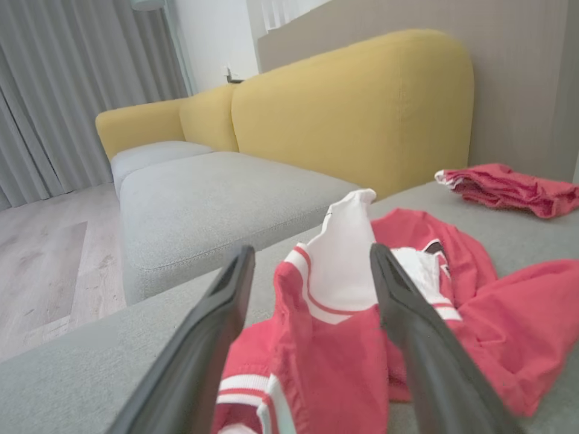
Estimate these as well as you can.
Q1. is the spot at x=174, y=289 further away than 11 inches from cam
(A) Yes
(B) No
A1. A

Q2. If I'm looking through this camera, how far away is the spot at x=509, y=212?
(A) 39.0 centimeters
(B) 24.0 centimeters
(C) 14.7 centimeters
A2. A

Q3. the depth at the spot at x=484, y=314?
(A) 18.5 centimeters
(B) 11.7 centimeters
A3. A

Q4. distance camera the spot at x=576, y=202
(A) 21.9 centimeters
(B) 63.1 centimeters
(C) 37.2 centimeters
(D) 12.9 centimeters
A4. C

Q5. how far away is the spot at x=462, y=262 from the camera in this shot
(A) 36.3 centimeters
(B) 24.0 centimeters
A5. B

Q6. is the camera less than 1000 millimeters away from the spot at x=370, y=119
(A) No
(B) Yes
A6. B

